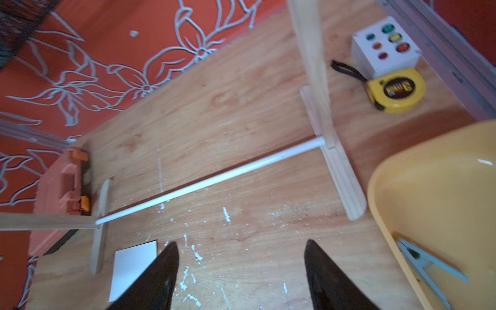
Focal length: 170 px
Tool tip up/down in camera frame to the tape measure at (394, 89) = up
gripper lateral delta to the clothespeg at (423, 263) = 19.9 centimetres to the right
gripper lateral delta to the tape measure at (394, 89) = 21.4 centimetres to the right
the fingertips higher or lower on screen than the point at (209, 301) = higher
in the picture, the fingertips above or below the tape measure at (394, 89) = below
